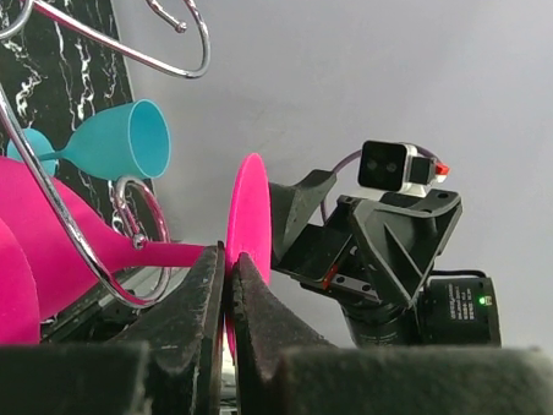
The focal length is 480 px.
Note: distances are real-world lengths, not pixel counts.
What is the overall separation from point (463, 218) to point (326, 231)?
16.25 inches

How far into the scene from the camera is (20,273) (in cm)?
12.3

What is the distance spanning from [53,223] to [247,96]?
63.5 cm

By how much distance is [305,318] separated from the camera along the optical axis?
851 millimetres

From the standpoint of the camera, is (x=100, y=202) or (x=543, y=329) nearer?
(x=100, y=202)

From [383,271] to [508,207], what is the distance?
0.485 meters

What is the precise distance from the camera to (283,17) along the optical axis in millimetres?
713

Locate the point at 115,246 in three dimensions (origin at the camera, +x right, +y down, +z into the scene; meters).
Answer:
(-0.057, 0.014, 0.165)

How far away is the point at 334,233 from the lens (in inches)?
14.87

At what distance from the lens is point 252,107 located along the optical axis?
0.763 metres

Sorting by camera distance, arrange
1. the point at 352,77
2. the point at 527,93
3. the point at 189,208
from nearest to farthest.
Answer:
the point at 527,93
the point at 352,77
the point at 189,208

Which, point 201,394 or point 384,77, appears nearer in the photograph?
point 201,394

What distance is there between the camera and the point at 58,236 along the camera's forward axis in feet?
0.504

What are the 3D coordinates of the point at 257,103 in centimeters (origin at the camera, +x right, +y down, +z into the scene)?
(-3.1, -16.6, 76.0)

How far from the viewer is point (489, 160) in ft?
2.256

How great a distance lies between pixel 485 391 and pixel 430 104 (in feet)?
2.304

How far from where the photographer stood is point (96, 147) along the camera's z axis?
473 millimetres

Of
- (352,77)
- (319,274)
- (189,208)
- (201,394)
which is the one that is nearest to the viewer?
(201,394)

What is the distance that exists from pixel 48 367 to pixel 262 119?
2.458 feet

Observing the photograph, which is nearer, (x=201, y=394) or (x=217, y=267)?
(x=201, y=394)

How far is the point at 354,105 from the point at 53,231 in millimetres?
618

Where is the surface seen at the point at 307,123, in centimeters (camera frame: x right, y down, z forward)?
(4.7, -13.1, 74.7)

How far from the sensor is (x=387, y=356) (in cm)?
3.4
